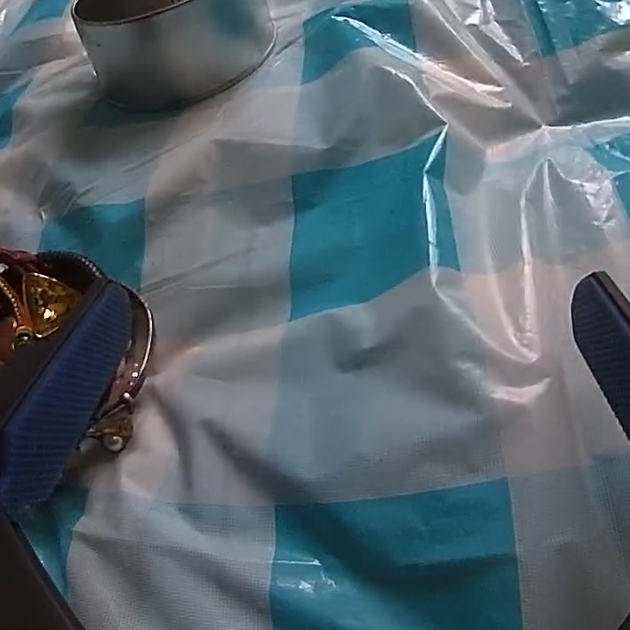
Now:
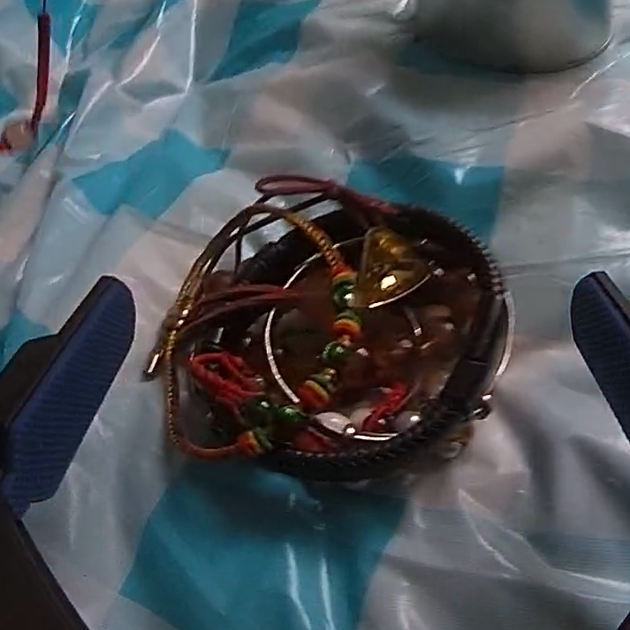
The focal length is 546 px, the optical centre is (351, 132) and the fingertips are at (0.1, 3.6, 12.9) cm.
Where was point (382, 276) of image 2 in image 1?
[43, 311]
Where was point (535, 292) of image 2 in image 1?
[174, 300]
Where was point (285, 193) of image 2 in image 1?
out of view
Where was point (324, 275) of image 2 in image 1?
[8, 322]
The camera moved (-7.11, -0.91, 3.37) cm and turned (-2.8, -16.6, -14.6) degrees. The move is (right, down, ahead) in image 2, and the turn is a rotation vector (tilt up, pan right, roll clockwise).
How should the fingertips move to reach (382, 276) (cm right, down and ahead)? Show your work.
Match in image 1: (43, 311)
Lens distortion: too large to triangulate
Depth ≈ 13.6 cm
Right of the camera = (x − centre x) × depth / focal length = (382 − 351) × 13.6 / 546 = 0.8 cm
Down from the camera = (y − centre y) × depth / focal length = (276 − 132) × 13.6 / 546 = 3.6 cm
From the fingertips = (right, down, depth) − fingertips = (0.8, 3.6, 13.6) − (0.1, 3.6, 12.9) = (0.7, 0.0, 0.7) cm
Between the fingers? maybe
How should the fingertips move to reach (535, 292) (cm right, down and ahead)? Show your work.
Match in image 1: (174, 300)
Lens distortion: too large to triangulate
Depth ≈ 14.6 cm
Right of the camera ≈ 5.3 cm
Down from the camera ≈ 4.6 cm
From the fingertips = (right, down, depth) − fingertips = (5.3, 4.6, 14.6) − (0.1, 3.6, 12.9) = (5.2, 1.0, 1.7) cm
Between the fingers? no
